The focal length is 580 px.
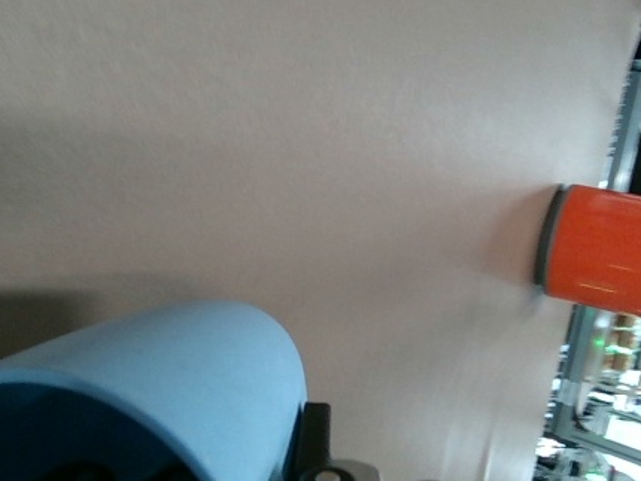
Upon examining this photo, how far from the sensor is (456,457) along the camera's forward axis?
703mm

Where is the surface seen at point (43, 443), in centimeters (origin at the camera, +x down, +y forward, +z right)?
(5.5, 15.6, -7.4)

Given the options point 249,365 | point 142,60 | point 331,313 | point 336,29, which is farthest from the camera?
point 331,313

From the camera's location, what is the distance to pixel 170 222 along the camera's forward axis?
236 mm

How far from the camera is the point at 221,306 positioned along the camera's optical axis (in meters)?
0.178

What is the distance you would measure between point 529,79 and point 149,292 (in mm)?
514

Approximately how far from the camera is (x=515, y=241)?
70.9 cm

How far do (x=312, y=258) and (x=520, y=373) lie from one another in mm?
702

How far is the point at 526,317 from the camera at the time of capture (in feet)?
2.828

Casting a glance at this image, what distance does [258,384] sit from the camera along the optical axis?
5.22 inches

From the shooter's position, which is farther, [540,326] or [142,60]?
[540,326]

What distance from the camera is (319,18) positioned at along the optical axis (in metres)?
0.288

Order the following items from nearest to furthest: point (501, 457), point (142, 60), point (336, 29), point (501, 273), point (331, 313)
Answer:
point (142, 60), point (336, 29), point (331, 313), point (501, 273), point (501, 457)

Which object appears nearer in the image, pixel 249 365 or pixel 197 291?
pixel 249 365

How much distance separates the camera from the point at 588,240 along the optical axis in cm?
77.5

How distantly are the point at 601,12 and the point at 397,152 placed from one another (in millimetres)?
635

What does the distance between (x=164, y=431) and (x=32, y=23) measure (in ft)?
0.455

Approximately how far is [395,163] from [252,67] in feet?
0.525

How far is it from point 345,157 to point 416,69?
0.098 meters

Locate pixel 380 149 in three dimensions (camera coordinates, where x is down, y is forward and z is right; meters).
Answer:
(-0.059, 0.372, 0.039)

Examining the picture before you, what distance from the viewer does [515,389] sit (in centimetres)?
91.4

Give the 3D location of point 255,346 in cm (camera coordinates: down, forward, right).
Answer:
(2.8, 15.1, -1.7)

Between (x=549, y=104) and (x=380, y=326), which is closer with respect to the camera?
(x=380, y=326)
